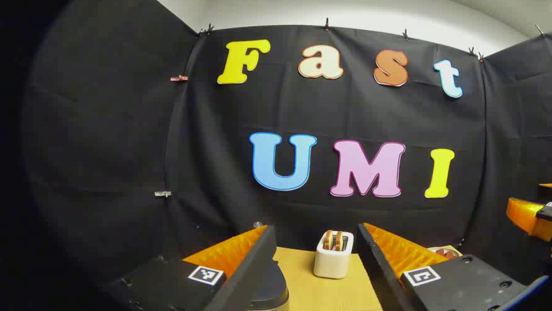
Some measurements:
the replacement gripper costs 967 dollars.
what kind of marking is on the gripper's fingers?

each one has a black and white square marker, like a small printed code.

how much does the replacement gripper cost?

967 dollars

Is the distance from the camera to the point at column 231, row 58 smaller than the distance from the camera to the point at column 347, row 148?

no

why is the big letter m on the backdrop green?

the letter m isn't green, it's pink.

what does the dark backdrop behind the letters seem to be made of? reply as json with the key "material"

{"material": "fabric"}

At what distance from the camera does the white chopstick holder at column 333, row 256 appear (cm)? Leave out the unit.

60.5

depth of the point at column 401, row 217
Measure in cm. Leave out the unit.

82.3

